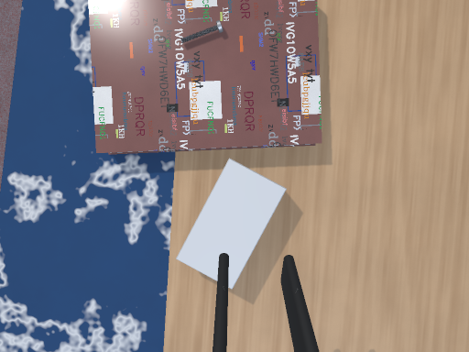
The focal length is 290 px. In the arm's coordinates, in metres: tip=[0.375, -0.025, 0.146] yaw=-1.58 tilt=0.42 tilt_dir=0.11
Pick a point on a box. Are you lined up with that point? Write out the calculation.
Box: at (231, 221)
Spot straight below the gripper: (250, 224)
Offset right in the picture ≈ -0.016 m
Offset up in the picture ≈ 0.001 m
Picture right, in the arm's axes = (cos(yaw), sin(yaw)) = (cos(-1.58), sin(-1.58)) = (-0.009, -1.000)
Picture up, in the arm's axes = (-sin(yaw), cos(yaw)) = (1.000, -0.009)
Move = offset right × picture right + offset up × picture up = -0.016 × (-0.009, -1.000) + 0.001 × (1.000, -0.009) = (0.001, 0.016) m
Target = tip + move = (0.375, -0.025) + (0.001, 0.016) = (0.376, -0.009) m
Distance to move = √(0.001² + 0.016²) = 0.016 m
Lined up (within 0.02 m)? 0.016 < 0.02, so yes
